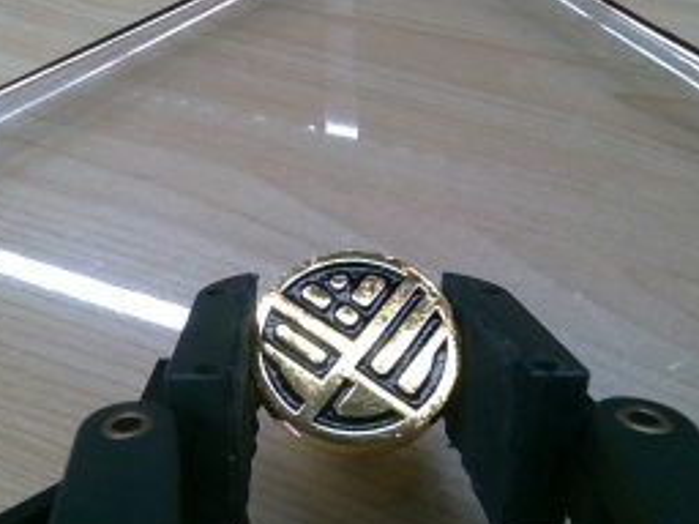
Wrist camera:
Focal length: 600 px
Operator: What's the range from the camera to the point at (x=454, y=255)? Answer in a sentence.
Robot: Along the camera's viewing axis, the point at (x=454, y=255) is 5.8 inches out.
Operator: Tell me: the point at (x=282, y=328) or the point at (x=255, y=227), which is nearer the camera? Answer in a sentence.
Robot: Looking at the point at (x=282, y=328) and the point at (x=255, y=227), what sits nearer the lens is the point at (x=282, y=328).
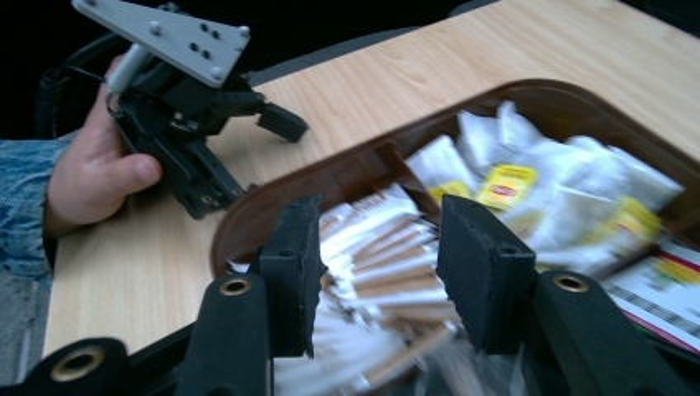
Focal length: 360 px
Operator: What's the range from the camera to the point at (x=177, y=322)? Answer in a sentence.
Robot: Along the camera's viewing axis, the point at (x=177, y=322) is 9.4 inches out.
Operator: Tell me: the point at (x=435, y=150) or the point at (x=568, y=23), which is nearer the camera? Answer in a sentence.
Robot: Looking at the point at (x=435, y=150) and the point at (x=568, y=23), what sits nearer the lens is the point at (x=435, y=150).
